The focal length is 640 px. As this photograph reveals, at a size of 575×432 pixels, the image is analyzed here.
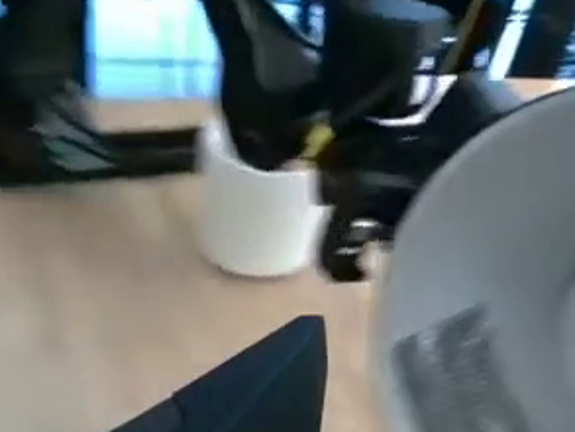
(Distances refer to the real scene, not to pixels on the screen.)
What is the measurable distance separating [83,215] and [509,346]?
23.09 inches

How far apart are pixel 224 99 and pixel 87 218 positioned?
0.312 meters

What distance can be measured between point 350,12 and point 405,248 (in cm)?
22.0

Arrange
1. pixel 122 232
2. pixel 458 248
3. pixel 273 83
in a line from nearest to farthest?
1. pixel 458 248
2. pixel 273 83
3. pixel 122 232

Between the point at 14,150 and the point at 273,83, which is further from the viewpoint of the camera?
the point at 14,150

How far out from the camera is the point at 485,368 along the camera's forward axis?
18.7cm

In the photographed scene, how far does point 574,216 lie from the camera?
0.585 ft

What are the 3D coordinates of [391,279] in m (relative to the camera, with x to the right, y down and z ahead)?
(0.030, 0.018, 0.182)

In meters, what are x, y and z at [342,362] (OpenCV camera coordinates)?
(0.051, 0.132, 0.571)

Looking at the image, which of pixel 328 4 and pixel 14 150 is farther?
pixel 14 150

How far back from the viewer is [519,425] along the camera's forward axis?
18.2cm

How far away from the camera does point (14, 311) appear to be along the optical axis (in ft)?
1.911

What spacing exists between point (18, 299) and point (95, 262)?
7.6 cm

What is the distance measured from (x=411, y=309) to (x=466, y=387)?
30 mm

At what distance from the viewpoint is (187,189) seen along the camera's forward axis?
771mm

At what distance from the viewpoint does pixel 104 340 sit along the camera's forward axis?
564mm

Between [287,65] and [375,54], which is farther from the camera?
[287,65]

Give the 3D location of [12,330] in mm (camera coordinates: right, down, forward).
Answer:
(-215, 93, 563)

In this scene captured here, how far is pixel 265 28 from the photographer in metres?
0.428

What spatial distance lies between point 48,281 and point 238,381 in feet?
1.882

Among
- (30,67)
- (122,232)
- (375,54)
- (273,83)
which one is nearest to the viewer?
(375,54)

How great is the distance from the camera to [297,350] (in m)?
0.090

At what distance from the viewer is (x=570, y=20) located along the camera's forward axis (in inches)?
52.69
